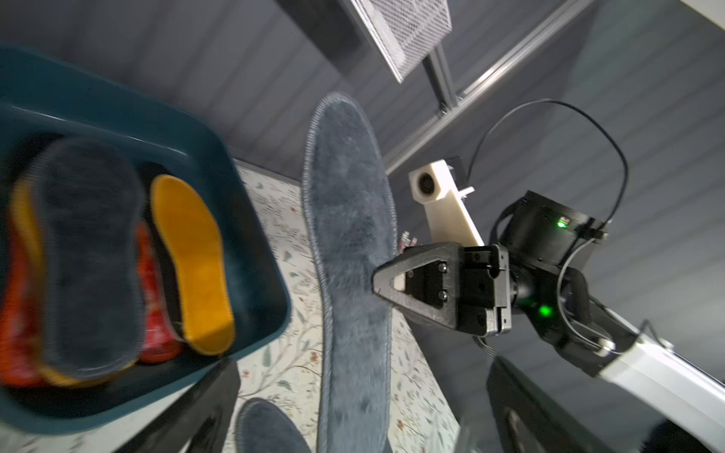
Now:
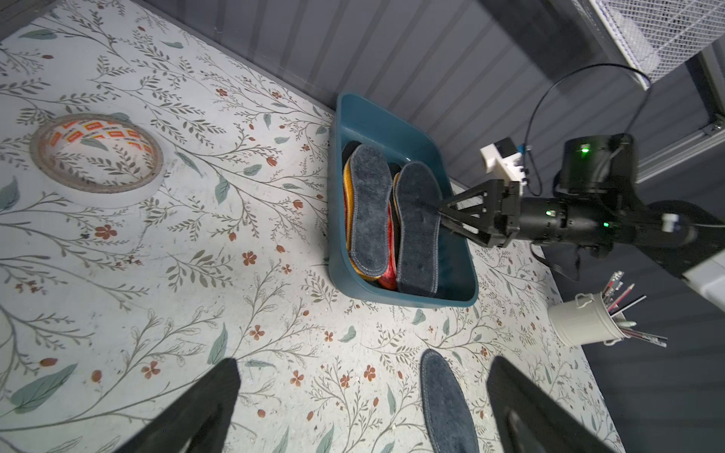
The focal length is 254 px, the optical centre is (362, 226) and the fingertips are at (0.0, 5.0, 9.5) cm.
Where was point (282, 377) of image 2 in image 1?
out of view
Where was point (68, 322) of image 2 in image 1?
out of view
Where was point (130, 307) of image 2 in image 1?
out of view
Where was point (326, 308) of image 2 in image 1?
out of view
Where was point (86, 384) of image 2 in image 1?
out of view
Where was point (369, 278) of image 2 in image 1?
[101, 380]
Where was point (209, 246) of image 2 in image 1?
out of view
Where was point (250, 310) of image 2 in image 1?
out of view
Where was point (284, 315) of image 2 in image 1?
out of view
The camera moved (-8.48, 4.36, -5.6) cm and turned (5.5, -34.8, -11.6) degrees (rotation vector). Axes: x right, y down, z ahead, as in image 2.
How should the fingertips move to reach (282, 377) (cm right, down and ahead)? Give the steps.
In image 1: out of view, so can't triangulate
Estimated depth ≈ 26.0 cm
Right of the camera ≈ -8.1 cm
Down from the camera ≈ 14.5 cm
Offset = (right, down, depth) - fingertips = (-8.1, 14.5, 26.0) - (0.0, 5.0, 9.5) = (-8.1, 9.5, 16.5) cm
Would the fingertips close on that exact spot? no
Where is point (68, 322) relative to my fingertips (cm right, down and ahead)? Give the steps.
In image 1: out of view, so can't triangulate
Estimated depth ≈ 19.9 cm
Right of the camera ≈ -23.1 cm
Down from the camera ≈ 7.1 cm
Offset = (right, down, depth) - fingertips = (-23.1, 7.1, 19.9) - (0.0, 5.0, 9.5) = (-23.1, 2.1, 10.4) cm
Would the fingertips close on that exact spot? no
